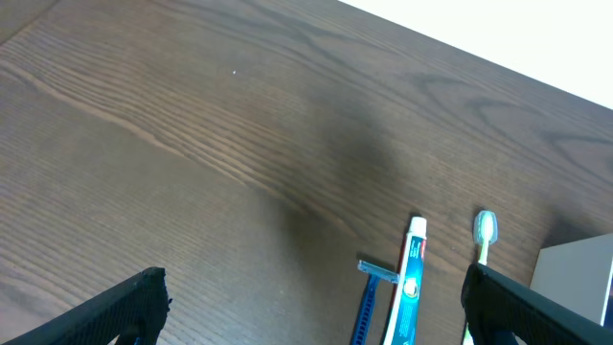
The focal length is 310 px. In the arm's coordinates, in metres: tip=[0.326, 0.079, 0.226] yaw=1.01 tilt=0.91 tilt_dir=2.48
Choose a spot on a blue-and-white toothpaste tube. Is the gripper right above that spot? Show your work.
Blue-and-white toothpaste tube: pixel (405, 305)
Going straight down, the gripper lands at: (276, 309)
Error right in the image: about 0.126 m
Error up in the image: about 0.004 m
Image right, in the arm's axes = (cos(yaw), sin(yaw)) = (cos(1.01), sin(1.01)) = (0.532, 0.847)
Image up, in the arm's axes = (-sin(yaw), cos(yaw)) = (-0.847, 0.532)
Move = error right * image right + error up * image up = 0.126 * (0.532, 0.847) + 0.004 * (-0.847, 0.532) = (0.064, 0.109) m
New position = tip + move = (0.326, 0.079) + (0.064, 0.109) = (0.390, 0.188) m
Distance to move = sqrt(0.064^2 + 0.109^2) = 0.126 m
Lined up (within 0.02 m)? 0.126 >= 0.02, so no
